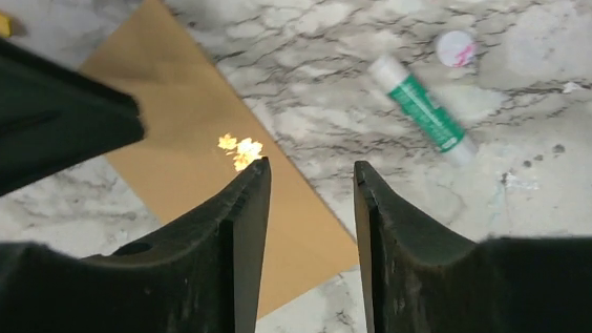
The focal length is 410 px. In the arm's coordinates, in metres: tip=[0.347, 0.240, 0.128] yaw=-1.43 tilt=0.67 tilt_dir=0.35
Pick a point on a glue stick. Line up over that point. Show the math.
Glue stick: pixel (388, 71)
Where the gripper would land: (349, 109)
Offset right in the picture: about 0.025 m
Offset up in the picture: about 0.025 m
Picture right, in the arm's axes = (cos(yaw), sin(yaw)) = (cos(-1.43), sin(-1.43)) = (0.140, -0.990)
Picture up, in the arm's axes = (-sin(yaw), cos(yaw)) = (0.990, 0.140)
Move = offset right * picture right + offset up * picture up = 0.025 * (0.140, -0.990) + 0.025 * (0.990, 0.140) = (0.028, -0.021) m
Goal = tip + move = (0.347, 0.240) + (0.028, -0.021) = (0.375, 0.219) m
Length of the move = sqrt(0.028^2 + (-0.021)^2) = 0.035 m
Lined up before the move (within 0.02 m)? 0.035 >= 0.02, so no
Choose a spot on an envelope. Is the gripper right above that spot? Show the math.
Envelope: pixel (204, 137)
Where the gripper would land: (349, 109)
Offset right in the picture: about -0.097 m
Offset up in the picture: about -0.020 m
Picture right, in the arm's axes = (cos(yaw), sin(yaw)) = (cos(-1.43), sin(-1.43)) = (0.140, -0.990)
Picture up, in the arm's axes = (-sin(yaw), cos(yaw)) = (0.990, 0.140)
Move = offset right * picture right + offset up * picture up = -0.097 * (0.140, -0.990) + (-0.020) * (0.990, 0.140) = (-0.033, 0.093) m
Goal = tip + move = (0.347, 0.240) + (-0.033, 0.093) = (0.314, 0.333) m
Length of the move = sqrt((-0.033)^2 + 0.093^2) = 0.099 m
Lined up (within 0.02 m)? 0.099 >= 0.02, so no
